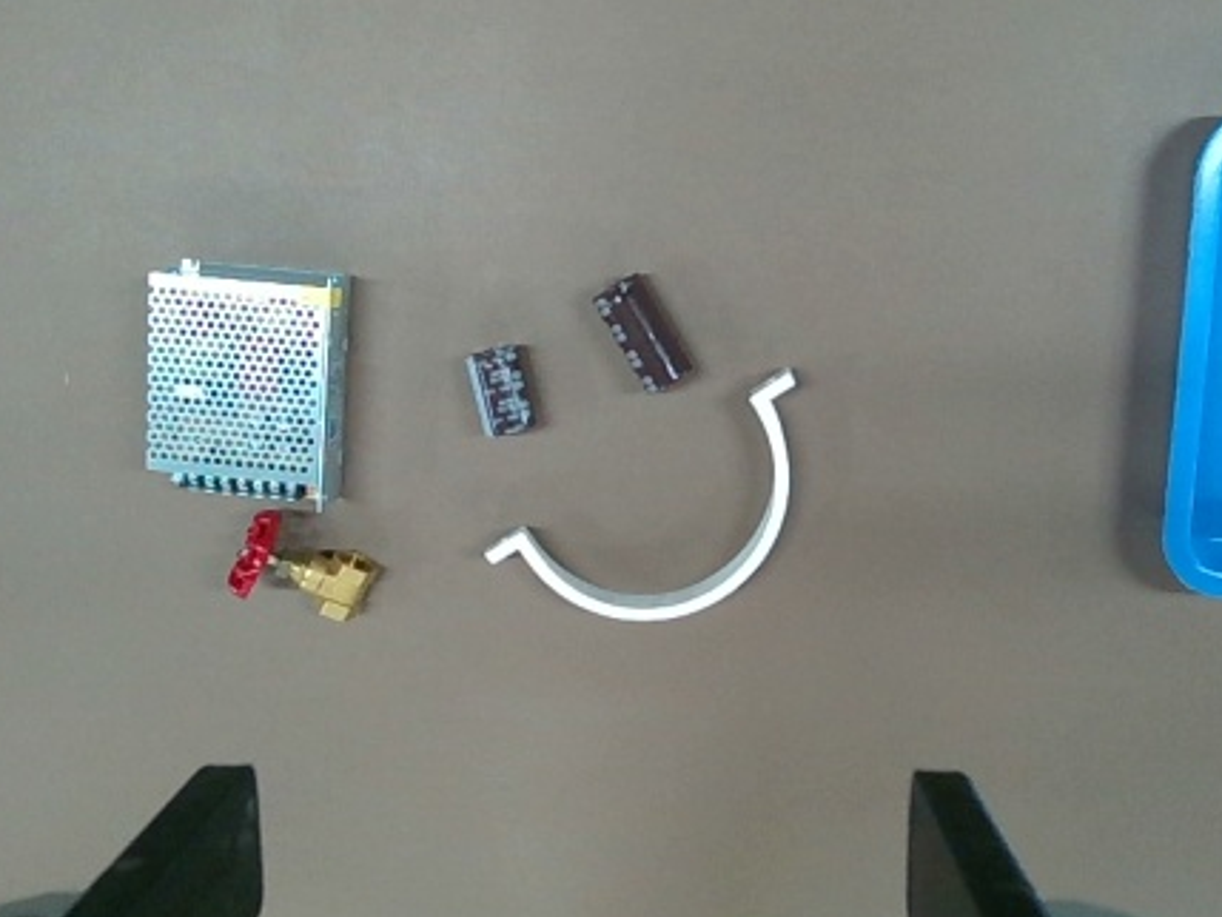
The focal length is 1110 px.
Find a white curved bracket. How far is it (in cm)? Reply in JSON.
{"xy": [608, 602], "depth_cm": 62.7}
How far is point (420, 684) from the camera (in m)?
0.659
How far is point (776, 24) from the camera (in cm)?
59.2
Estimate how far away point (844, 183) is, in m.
0.604
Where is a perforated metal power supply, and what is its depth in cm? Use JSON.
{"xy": [249, 343], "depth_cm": 59.2}
